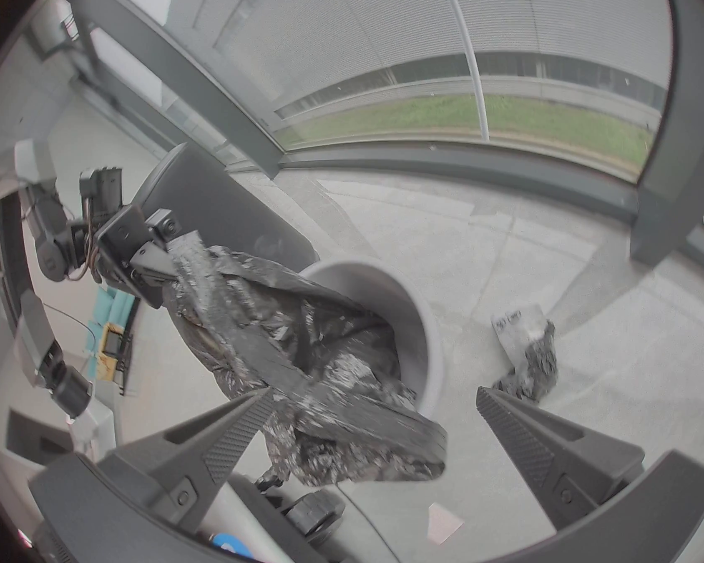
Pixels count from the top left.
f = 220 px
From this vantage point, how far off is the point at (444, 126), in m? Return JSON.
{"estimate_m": 0.460}

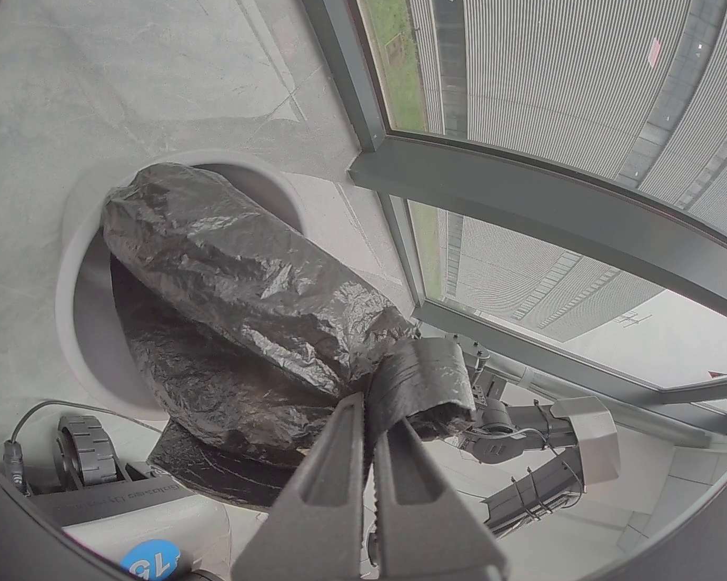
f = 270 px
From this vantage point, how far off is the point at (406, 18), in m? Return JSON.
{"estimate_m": 0.357}

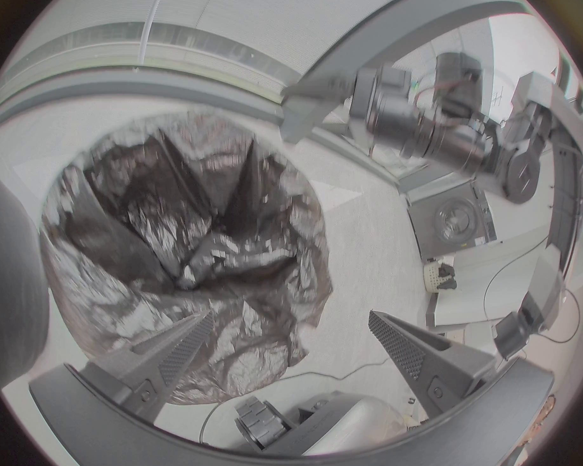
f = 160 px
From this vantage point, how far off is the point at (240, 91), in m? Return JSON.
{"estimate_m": 0.424}

